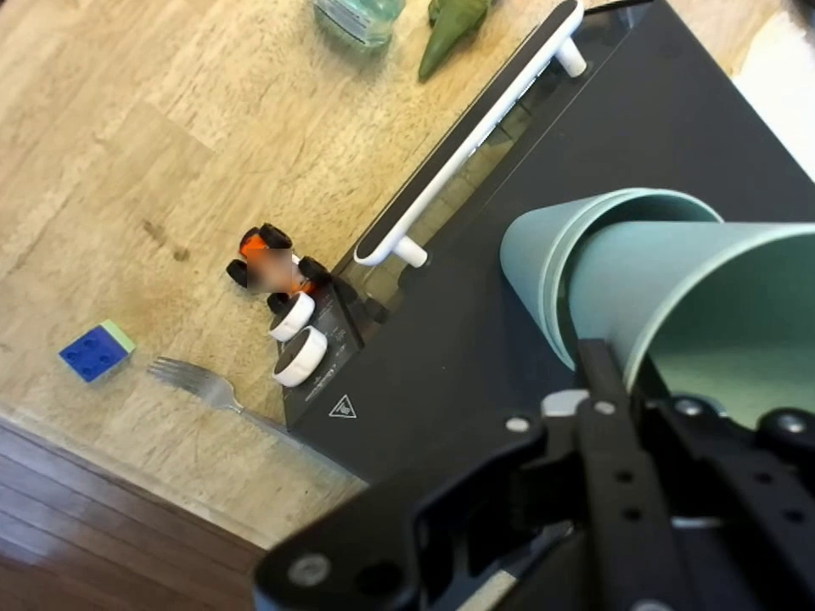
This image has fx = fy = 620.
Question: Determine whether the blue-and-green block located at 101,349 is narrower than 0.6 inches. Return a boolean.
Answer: false

